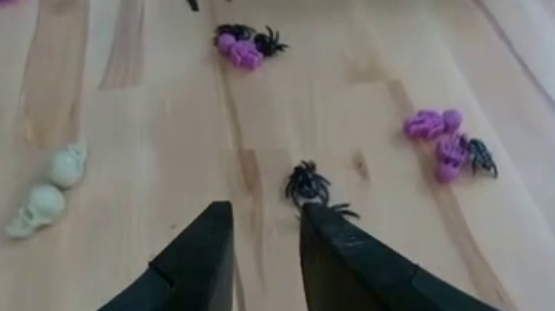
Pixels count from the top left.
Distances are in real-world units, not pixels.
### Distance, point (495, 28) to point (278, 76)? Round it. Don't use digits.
Seventeen centimetres.

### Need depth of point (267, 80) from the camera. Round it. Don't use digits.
Thirty-five centimetres.

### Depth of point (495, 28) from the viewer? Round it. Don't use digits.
Thirty-nine centimetres.

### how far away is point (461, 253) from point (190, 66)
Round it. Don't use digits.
Twenty-one centimetres.

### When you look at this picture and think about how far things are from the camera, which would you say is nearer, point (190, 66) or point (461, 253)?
Point (461, 253).

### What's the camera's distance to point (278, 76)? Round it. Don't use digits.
Thirty-five centimetres.

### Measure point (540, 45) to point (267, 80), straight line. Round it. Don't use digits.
Twenty centimetres.

